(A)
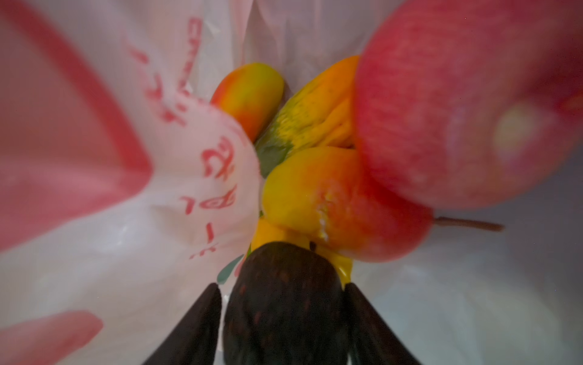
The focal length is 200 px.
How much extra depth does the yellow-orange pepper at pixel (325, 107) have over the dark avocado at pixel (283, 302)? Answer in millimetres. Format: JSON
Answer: {"value_mm": 34}
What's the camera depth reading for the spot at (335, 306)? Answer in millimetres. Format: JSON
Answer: {"value_mm": 77}
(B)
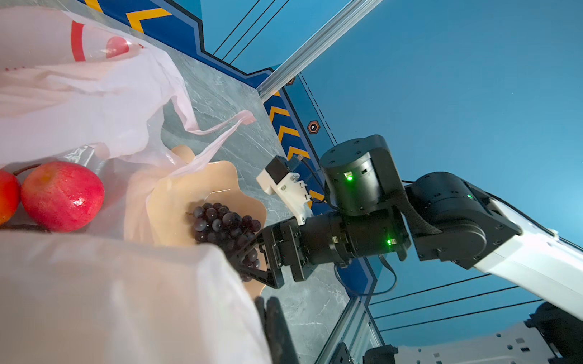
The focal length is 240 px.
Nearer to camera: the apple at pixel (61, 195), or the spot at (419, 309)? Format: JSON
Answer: {"value": "apple at pixel (61, 195)"}
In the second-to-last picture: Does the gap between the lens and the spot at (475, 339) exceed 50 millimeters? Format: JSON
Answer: {"value": true}
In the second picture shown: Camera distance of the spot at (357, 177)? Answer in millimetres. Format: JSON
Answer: {"value_mm": 247}
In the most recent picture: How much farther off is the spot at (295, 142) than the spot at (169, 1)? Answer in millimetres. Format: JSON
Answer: {"value_mm": 395}
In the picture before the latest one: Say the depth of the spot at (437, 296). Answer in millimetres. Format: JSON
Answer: {"value_mm": 120}
